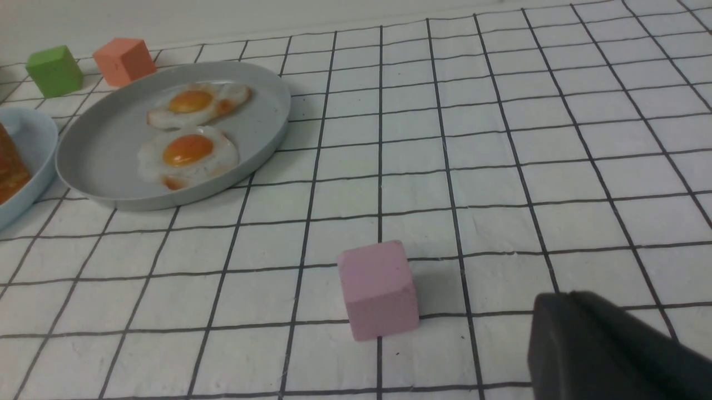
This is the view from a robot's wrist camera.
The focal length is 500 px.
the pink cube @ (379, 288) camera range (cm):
24.3
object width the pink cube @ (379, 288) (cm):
3.5
